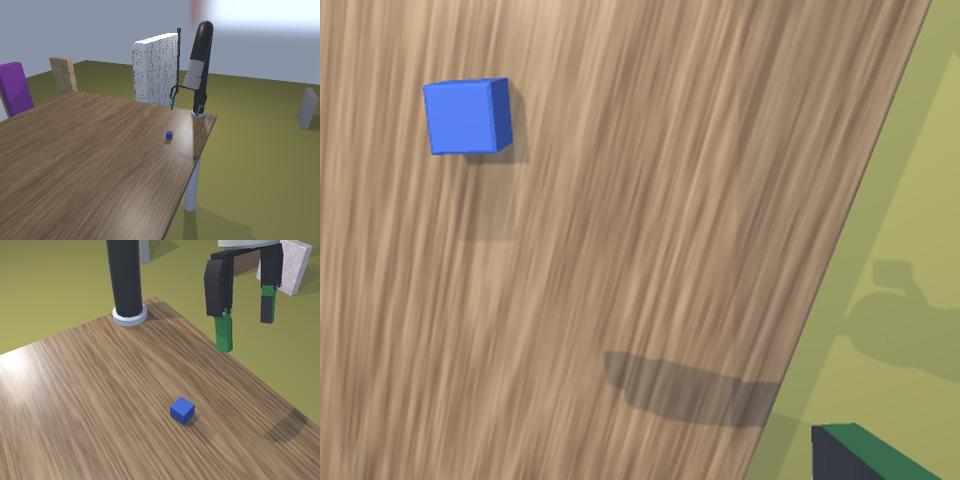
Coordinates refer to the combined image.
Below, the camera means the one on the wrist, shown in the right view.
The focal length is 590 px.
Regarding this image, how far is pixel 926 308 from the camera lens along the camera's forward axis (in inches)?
47.95

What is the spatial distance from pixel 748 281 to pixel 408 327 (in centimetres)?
18.8

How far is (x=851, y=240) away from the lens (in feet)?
3.873

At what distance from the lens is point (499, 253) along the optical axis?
30.8 cm

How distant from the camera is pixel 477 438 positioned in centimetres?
34.9

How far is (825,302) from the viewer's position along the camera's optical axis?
1226mm

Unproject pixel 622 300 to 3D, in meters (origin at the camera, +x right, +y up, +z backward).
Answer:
(-0.010, -0.032, -0.313)

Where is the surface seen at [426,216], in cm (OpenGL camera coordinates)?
(-11.3, 1.2, -30.3)

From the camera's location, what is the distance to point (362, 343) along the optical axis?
1.088ft

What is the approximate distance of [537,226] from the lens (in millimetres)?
302

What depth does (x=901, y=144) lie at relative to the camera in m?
1.116
